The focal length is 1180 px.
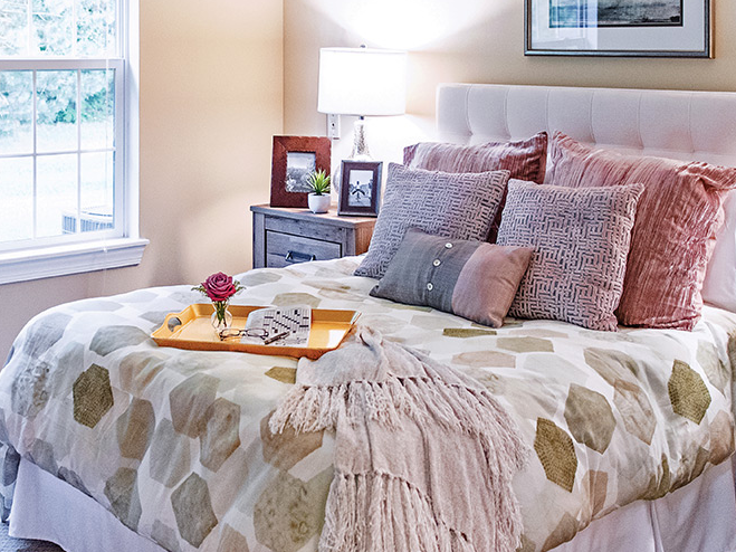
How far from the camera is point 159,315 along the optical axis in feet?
10.8

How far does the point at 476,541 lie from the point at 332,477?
1.07 feet

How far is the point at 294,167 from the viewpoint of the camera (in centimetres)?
494

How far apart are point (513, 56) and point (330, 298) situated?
4.78 feet

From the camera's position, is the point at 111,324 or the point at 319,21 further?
the point at 319,21

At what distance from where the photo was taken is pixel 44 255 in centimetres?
458

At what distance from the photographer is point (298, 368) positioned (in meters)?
2.80

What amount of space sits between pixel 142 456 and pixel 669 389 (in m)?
1.33

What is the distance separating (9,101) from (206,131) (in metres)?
0.94

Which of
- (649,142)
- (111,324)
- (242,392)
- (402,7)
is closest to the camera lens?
(242,392)

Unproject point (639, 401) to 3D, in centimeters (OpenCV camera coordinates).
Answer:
(65, 31, 295)

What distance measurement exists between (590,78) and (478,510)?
2256 mm

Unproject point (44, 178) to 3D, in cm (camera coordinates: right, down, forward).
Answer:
(-130, -39, 466)

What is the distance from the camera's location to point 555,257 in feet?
11.1

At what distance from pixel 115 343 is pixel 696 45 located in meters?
2.15

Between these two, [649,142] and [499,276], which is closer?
[499,276]

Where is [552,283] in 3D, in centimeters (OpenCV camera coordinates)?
(51, 2, 335)

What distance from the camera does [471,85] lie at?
4553 millimetres

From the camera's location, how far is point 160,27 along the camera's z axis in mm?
4869

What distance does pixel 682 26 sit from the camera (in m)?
3.99

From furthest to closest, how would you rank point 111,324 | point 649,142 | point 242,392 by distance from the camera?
point 649,142 > point 111,324 > point 242,392

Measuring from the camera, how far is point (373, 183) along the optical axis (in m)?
4.73
